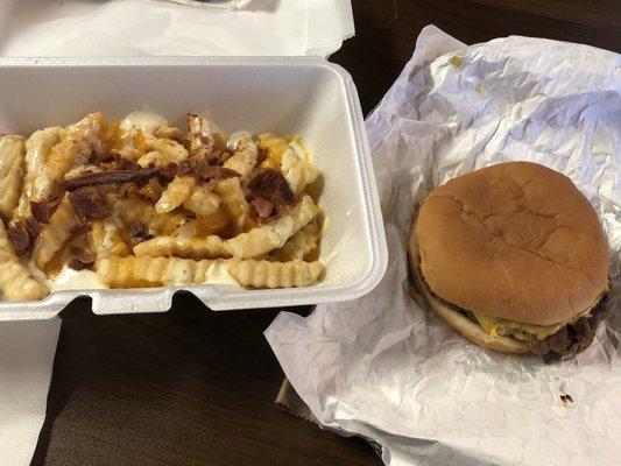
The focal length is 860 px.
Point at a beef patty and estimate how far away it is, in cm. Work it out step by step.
Pixel: (563, 337)
Edge pixels: (428, 290), (593, 334)
Size in pixels = sqrt((593 - 428)^2 + (334 - 290)^2) = 171 px
Physical size: about 9.2 cm
Depth = focal length * physical size / size in pixels = 860 * 9.2 / 171 = 46.3 cm
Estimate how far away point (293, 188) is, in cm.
46.7
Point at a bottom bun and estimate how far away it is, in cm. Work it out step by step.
Pixel: (459, 317)
Edge pixels: (408, 251), (528, 352)
Size in pixels = sqrt((528 - 408)^2 + (352 - 251)^2) = 157 px
Physical size: about 8.5 cm
Depth = focal length * physical size / size in pixels = 860 * 8.5 / 157 = 46.6 cm
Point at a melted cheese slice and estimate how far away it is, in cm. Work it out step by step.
Pixel: (522, 327)
Edge pixels: (482, 329), (597, 304)
Size in pixels = sqrt((597 - 482)^2 + (329 - 304)^2) = 118 px
Physical size: about 6.2 cm
Depth = focal length * physical size / size in pixels = 860 * 6.2 / 118 = 45.2 cm
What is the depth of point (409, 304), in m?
0.49
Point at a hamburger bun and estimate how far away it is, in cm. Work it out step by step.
Pixel: (509, 251)
Edge pixels: (409, 248), (607, 253)
Size in pixels = sqrt((607 - 409)^2 + (253 - 248)^2) = 198 px
Physical size: about 10.6 cm
Depth = focal length * physical size / size in pixels = 860 * 10.6 / 198 = 46.0 cm
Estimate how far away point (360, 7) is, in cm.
59.6
